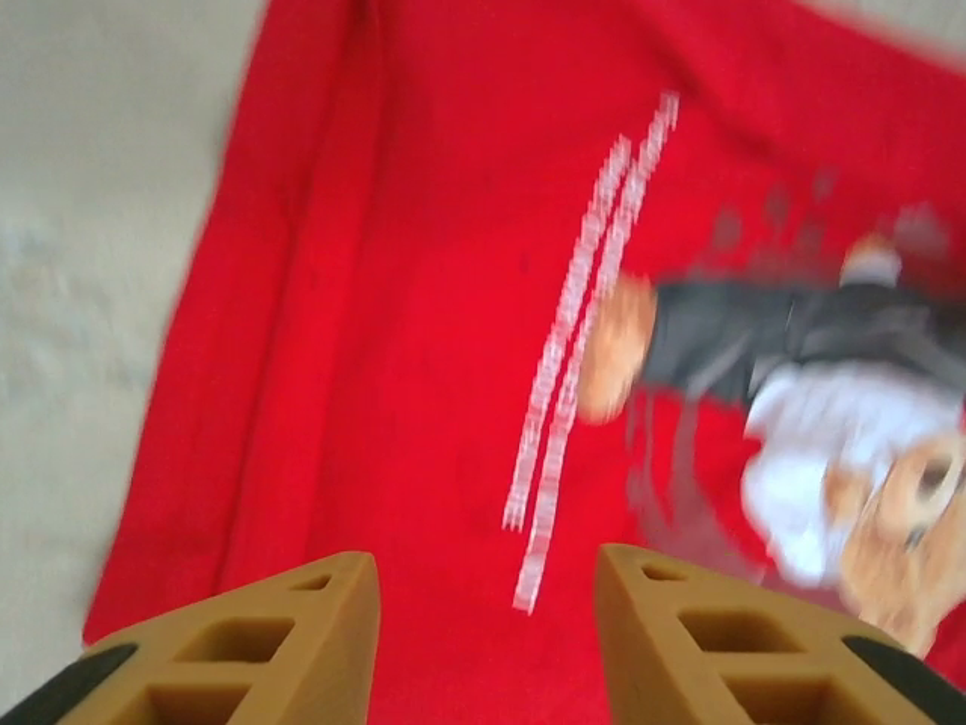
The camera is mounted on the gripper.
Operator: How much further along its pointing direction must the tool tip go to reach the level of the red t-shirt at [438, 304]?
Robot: 14.4 cm
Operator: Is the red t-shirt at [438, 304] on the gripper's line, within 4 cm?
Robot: yes
